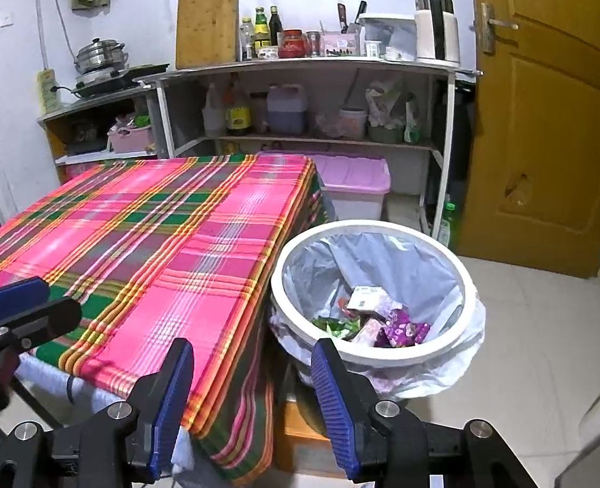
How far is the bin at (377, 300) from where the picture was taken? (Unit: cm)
41.0 cm
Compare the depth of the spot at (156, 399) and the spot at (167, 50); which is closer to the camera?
the spot at (156, 399)
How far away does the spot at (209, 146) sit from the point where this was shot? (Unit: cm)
145.8 cm
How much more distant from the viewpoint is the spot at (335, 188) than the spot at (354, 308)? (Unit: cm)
59.7 cm
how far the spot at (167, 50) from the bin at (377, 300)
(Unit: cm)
160.3 cm
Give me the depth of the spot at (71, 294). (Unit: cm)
29.6 cm
